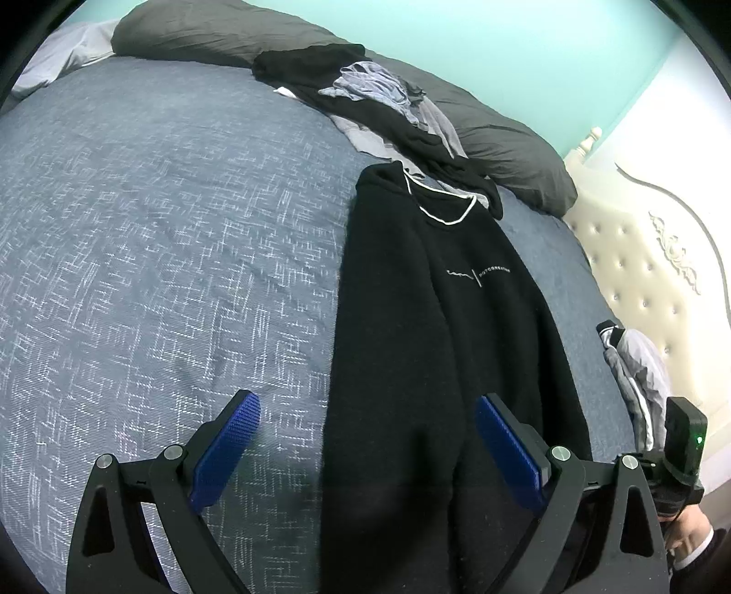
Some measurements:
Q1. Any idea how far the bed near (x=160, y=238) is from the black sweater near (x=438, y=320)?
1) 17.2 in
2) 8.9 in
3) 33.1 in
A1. 2)

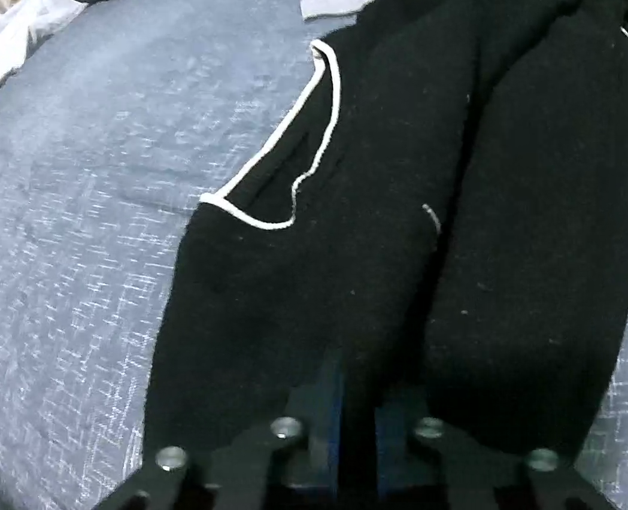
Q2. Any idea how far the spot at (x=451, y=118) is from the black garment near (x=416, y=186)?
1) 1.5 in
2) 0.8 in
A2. 1)

